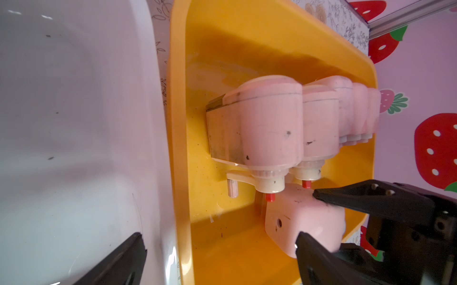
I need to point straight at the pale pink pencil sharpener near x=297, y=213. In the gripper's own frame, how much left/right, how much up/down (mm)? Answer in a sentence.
The sideways and vertical offset from the gripper's axis to the pale pink pencil sharpener near x=297, y=213 is 78 millimeters right and 43 millimeters down.
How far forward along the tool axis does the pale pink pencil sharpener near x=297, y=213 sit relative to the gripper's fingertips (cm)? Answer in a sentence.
The fingertips would come level with the pale pink pencil sharpener near x=297, y=213 after a forward move of 5.6 centimeters.
